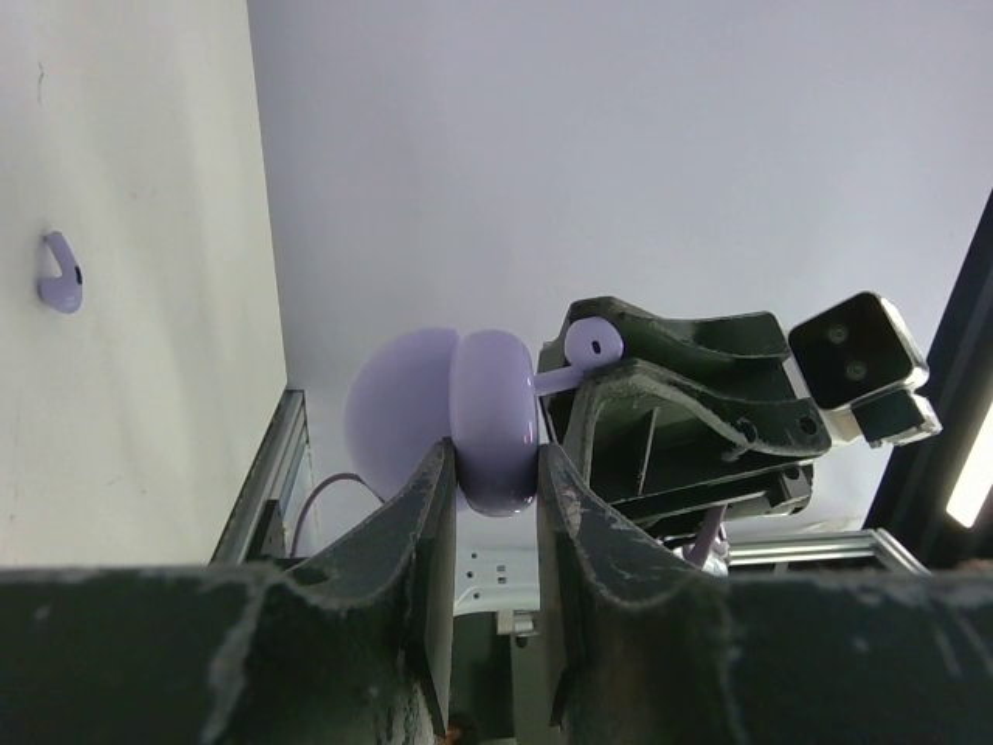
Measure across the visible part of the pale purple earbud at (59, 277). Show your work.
Actual size ≈ 3.2 cm
Edge pixels: (59, 232), (59, 311)
Size in the image = 311 - 232 = 79 px
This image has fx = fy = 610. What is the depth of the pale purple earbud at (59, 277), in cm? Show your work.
Distance = focal length · actual size / size in the image = 610 · 3.2 / 79 = 24.7 cm
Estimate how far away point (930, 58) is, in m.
0.716
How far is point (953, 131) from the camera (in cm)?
76.0
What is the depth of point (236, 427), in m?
0.502
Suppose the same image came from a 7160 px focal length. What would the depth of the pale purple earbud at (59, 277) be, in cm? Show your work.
Distance = focal length · actual size / size in the image = 7160 · 3.2 / 79 = 290.0 cm
